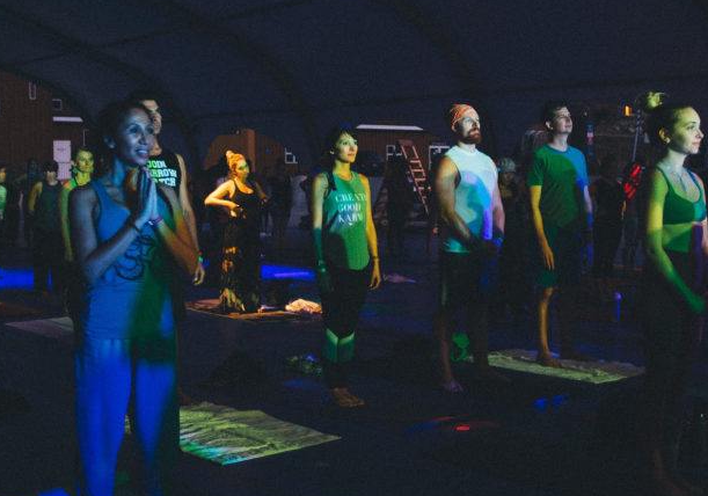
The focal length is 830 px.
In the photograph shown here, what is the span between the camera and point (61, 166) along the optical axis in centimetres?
4374

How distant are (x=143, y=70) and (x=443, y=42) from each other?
8.51 meters

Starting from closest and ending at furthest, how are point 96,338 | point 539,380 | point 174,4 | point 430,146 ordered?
point 96,338 → point 539,380 → point 174,4 → point 430,146

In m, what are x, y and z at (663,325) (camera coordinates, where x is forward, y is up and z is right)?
(3.93, -0.37, 1.50)

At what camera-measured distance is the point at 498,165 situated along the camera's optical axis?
1104 centimetres

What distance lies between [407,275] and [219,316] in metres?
4.53

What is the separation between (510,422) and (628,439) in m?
0.94

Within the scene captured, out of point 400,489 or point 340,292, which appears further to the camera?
point 340,292

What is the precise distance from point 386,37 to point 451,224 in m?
8.53

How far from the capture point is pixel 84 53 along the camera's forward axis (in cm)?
1908

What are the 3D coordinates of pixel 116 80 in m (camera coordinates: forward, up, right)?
(20.15, 3.93, -5.53)

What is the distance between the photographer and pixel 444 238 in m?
6.18

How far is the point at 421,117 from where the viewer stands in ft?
49.3

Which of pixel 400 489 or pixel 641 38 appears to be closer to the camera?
pixel 400 489

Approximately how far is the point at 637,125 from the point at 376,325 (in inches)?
1274

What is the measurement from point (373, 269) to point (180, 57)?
42.7 ft

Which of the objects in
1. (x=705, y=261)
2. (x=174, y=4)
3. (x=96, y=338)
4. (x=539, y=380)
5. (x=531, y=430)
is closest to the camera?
(x=96, y=338)

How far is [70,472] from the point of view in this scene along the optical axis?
4.70 metres

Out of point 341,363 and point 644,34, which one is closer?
point 341,363

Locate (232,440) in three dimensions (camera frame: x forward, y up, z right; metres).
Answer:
(5.21, -1.18, -0.74)

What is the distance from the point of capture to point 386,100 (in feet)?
51.1

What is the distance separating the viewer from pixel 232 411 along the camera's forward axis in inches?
233

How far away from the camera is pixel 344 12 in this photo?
13.7 m
